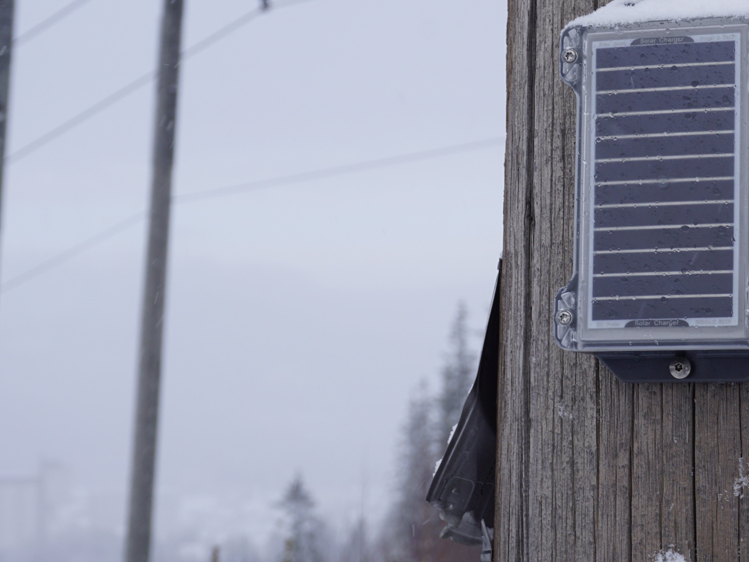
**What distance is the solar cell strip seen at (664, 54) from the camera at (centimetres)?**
87.7 cm

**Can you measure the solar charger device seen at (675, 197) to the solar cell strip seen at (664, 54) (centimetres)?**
7.6 cm

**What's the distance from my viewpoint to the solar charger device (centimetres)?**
86.0 cm

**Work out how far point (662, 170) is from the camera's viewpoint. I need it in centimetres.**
86.5 cm

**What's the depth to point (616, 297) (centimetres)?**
86.5 cm

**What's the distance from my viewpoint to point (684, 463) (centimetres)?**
86.5 cm

